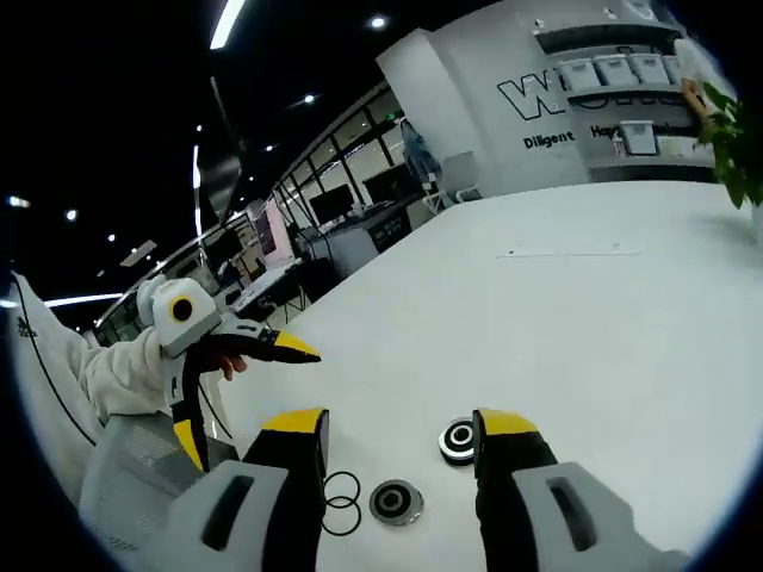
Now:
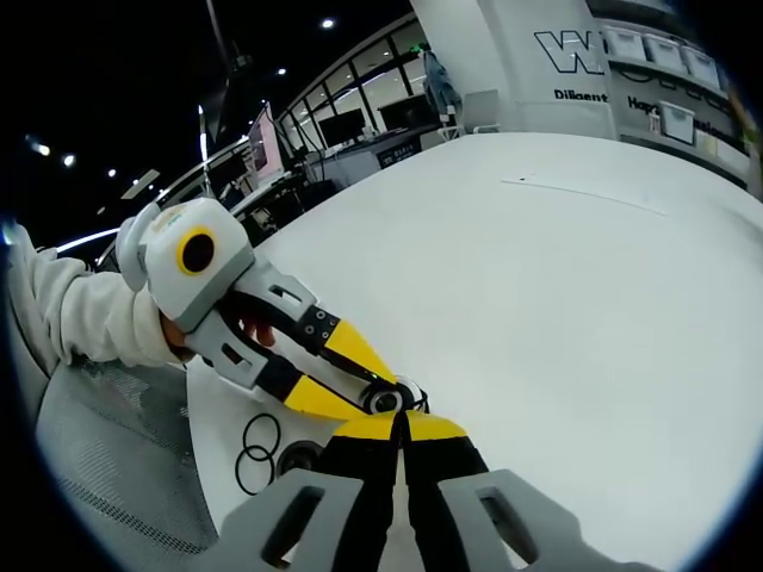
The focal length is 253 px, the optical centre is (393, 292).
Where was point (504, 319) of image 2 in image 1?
[513, 374]
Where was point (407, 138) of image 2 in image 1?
[394, 211]
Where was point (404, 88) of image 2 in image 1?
[385, 158]
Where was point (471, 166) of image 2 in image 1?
[464, 243]
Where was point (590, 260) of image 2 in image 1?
[570, 315]
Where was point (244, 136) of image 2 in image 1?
[237, 213]
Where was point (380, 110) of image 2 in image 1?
[365, 183]
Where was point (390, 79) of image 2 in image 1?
[370, 149]
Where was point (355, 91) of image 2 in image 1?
[339, 164]
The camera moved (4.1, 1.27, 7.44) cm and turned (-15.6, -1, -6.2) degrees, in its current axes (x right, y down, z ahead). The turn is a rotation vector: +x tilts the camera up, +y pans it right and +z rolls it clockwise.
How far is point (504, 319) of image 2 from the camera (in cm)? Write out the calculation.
Match in image 1: (513, 374)
Lens distortion: too large to triangulate
Depth ≈ 17.4 cm
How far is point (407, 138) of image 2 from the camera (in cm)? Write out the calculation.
Match in image 1: (394, 211)
Lens distortion: too large to triangulate
Depth ≈ 195.2 cm
